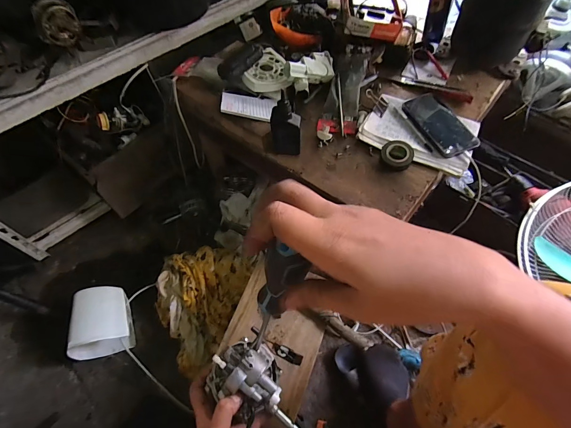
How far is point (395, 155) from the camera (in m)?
0.597
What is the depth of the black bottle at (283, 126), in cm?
58.9
